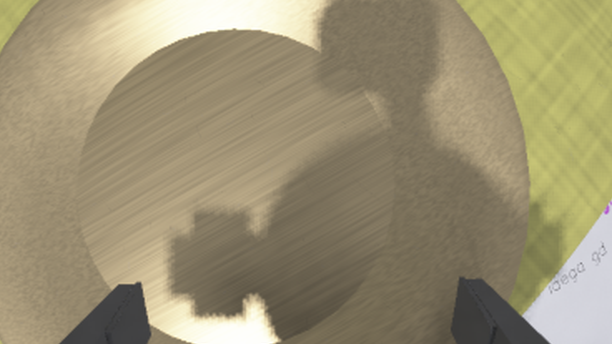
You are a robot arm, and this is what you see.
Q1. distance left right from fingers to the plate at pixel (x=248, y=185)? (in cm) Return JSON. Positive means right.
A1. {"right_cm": -1.8}

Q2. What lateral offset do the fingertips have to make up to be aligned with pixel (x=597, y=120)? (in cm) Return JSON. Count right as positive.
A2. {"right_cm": 12.8}

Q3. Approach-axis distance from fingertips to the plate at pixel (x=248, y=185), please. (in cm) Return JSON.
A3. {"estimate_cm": 6.0}

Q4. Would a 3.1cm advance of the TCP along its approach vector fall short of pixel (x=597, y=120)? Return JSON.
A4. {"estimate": true}

